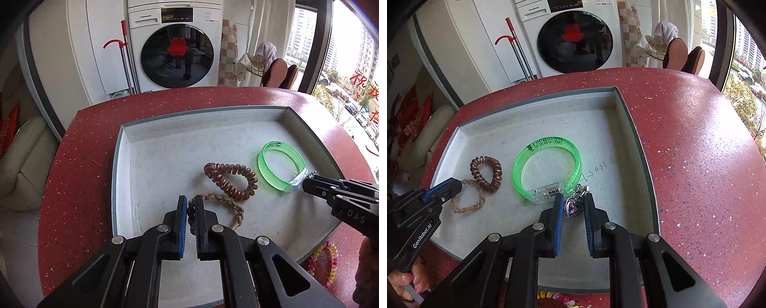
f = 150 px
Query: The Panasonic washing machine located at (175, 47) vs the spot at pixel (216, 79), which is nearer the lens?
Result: the Panasonic washing machine located at (175, 47)
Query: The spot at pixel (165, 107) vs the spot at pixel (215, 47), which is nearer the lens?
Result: the spot at pixel (165, 107)
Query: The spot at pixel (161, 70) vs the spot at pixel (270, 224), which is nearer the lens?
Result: the spot at pixel (270, 224)
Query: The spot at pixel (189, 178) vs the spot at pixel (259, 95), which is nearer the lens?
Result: the spot at pixel (189, 178)
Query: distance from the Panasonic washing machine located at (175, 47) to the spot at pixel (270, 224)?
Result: 1.057 m
